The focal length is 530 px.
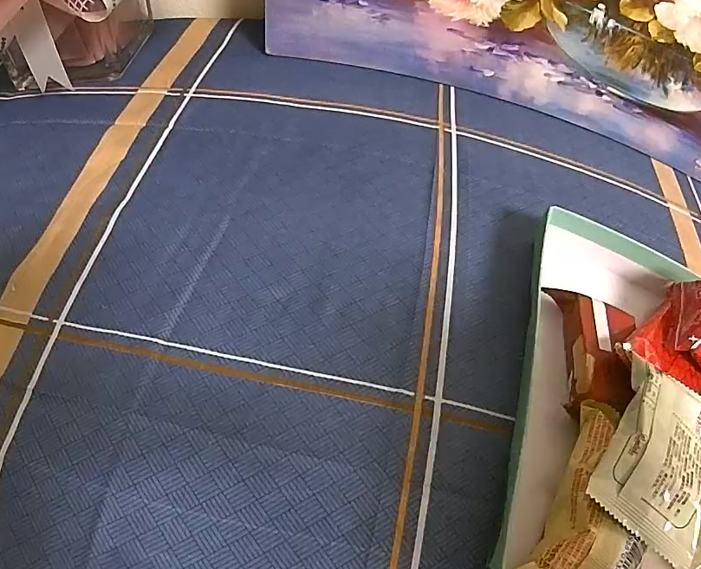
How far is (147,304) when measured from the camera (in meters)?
0.27

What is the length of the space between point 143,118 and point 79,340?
0.665ft

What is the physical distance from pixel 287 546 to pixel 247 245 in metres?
0.17

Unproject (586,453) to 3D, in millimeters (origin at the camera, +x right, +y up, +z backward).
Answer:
(113, -69, -222)

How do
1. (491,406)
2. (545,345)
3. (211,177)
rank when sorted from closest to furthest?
(491,406) < (545,345) < (211,177)

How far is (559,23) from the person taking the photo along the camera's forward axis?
0.38 metres

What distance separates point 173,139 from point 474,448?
28.2 cm

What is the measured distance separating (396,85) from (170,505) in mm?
367

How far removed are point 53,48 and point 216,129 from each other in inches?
5.76

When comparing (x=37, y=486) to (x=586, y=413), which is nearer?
(x=37, y=486)

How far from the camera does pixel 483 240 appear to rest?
1.077ft

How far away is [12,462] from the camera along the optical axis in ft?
0.68

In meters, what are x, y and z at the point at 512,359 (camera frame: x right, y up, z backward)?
(0.089, -0.036, -0.278)

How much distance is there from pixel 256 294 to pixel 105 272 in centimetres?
8.9

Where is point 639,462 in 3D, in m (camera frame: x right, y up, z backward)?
(0.124, -0.063, -0.191)

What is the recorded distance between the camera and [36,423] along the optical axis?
0.725ft

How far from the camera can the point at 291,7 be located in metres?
0.41

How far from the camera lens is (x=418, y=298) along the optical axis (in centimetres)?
29.3

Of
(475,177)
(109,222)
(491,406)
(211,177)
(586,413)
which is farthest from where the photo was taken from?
(475,177)

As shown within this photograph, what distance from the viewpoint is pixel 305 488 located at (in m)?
0.22

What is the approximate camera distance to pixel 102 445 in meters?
0.22

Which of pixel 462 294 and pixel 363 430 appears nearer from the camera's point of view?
pixel 363 430
